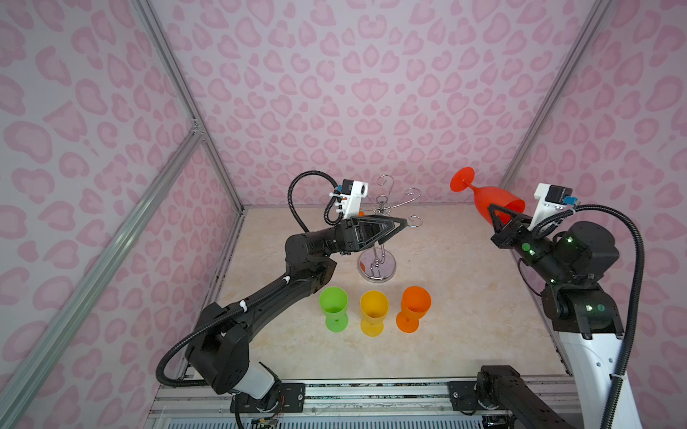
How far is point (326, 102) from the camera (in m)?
0.915
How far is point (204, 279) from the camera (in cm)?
100.8
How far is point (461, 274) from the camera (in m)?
1.008
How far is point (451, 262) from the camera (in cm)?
104.3
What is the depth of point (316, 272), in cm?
57.3
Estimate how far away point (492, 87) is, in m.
0.875
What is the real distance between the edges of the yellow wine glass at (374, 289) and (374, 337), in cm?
19.1
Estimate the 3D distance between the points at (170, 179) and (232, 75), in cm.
37.7
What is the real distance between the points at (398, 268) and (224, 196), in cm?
79.7
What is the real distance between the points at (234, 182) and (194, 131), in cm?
28.2
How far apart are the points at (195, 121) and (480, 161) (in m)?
1.079
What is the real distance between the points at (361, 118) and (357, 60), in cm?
18.1
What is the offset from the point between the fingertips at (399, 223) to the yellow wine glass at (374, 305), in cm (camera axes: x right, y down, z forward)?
-2.4, 24.3, 30.0
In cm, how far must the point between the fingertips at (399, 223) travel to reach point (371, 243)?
7.1
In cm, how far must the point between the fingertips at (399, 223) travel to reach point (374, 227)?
8.1
